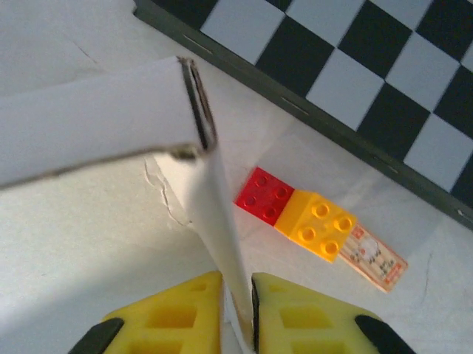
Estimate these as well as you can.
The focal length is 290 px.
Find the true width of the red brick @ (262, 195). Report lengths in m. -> 0.033
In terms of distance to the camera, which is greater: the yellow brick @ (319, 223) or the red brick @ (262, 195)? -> red brick
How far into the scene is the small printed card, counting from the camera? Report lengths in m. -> 0.220
